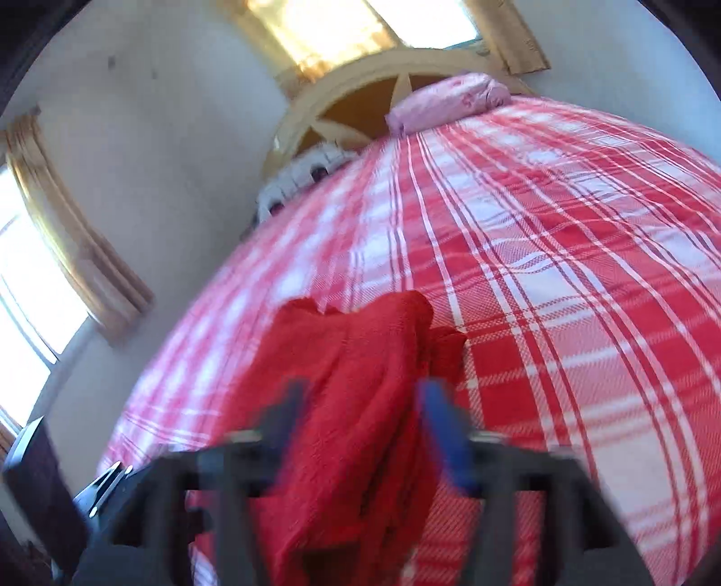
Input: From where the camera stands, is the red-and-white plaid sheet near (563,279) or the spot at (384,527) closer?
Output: The spot at (384,527)
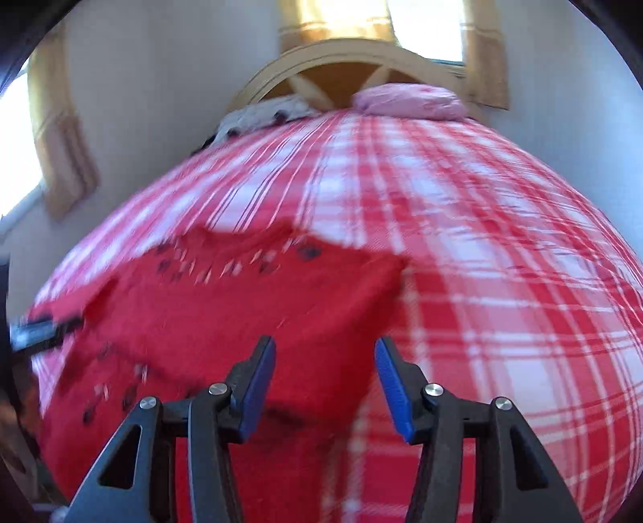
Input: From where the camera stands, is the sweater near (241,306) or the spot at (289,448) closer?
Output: The spot at (289,448)
